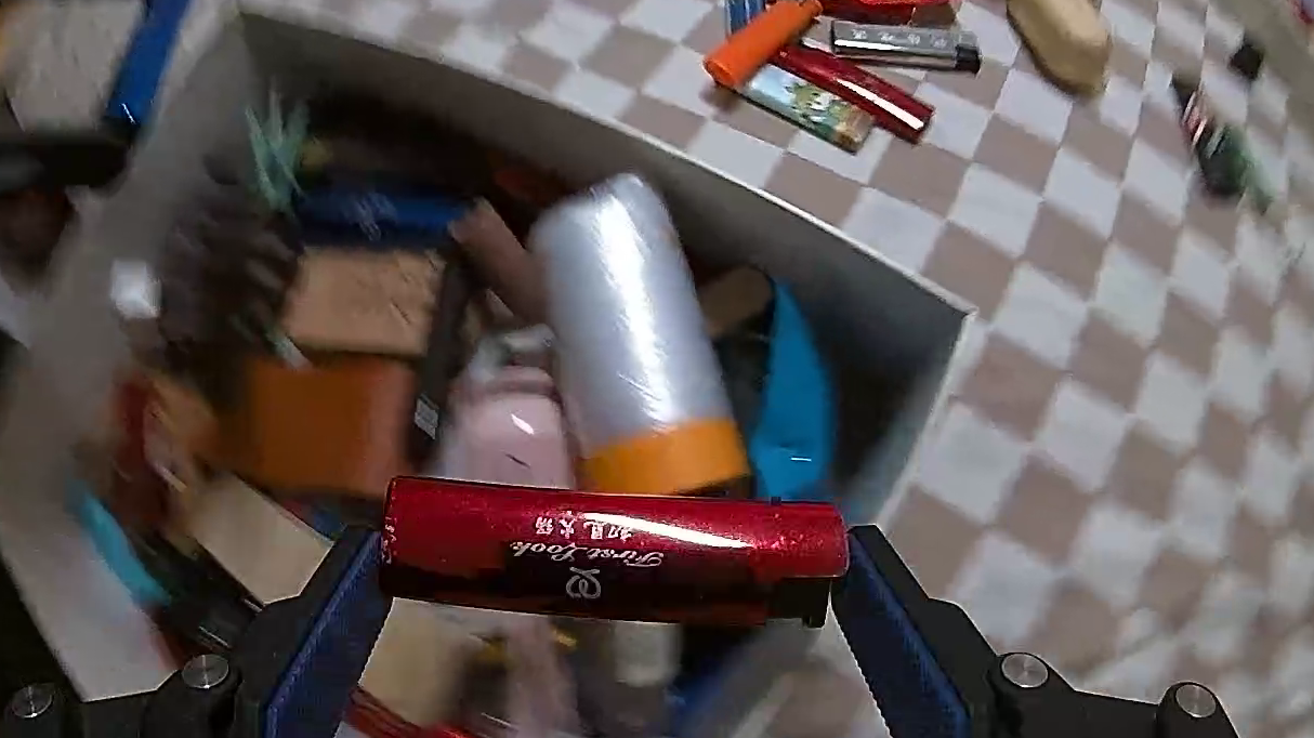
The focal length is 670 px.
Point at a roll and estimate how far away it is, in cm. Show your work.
Location: (636, 329)
Opposite edges: (555, 366), (703, 321)
Apparent size = sqrt((703 - 555)^2 + (366 - 321)^2) = 155 px
Actual size ≈ 4.1 cm
Depth = focal length * actual size / apparent size = 670 * 4.1 / 155 = 17.7 cm
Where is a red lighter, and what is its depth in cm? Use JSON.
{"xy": [615, 564], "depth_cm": 10.5}
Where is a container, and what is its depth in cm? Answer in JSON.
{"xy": [934, 307], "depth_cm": 15.1}
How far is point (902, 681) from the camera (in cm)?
7.9
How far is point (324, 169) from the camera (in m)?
0.25
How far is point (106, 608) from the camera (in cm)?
21.3
